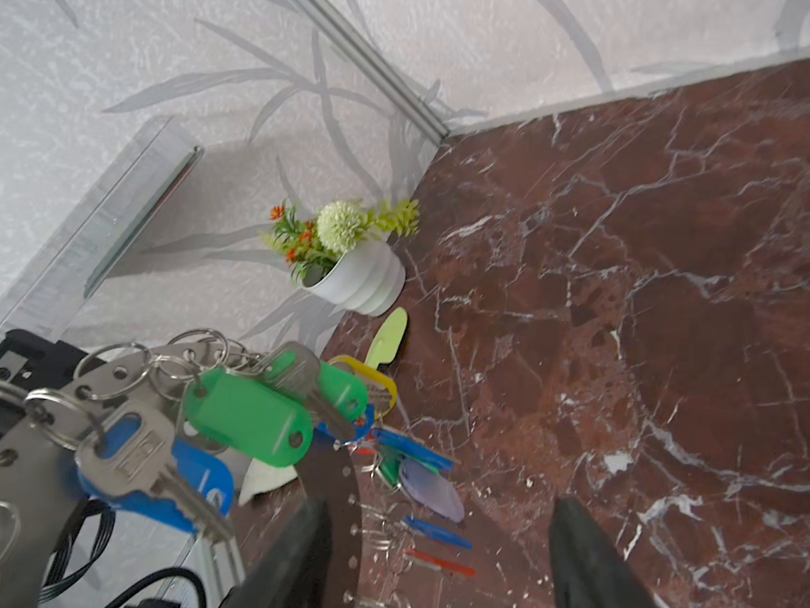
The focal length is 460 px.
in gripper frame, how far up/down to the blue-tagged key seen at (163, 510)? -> It's 0.046 m down.
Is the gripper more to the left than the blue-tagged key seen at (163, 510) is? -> no
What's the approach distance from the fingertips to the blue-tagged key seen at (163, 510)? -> Around 0.036 m to go.
